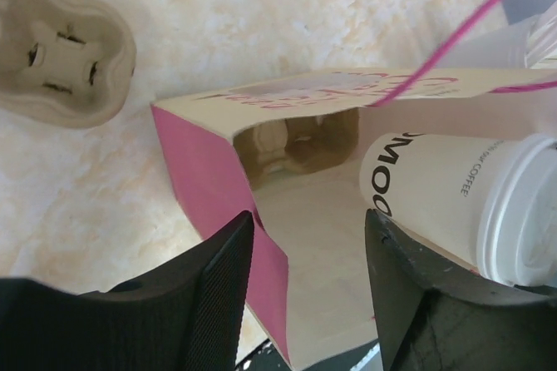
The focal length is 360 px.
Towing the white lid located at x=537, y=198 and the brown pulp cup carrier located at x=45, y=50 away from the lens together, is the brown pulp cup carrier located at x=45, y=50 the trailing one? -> No.
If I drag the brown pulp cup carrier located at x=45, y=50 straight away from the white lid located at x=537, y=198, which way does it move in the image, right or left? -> Left.
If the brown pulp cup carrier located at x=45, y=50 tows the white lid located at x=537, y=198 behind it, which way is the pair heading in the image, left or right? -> Left.
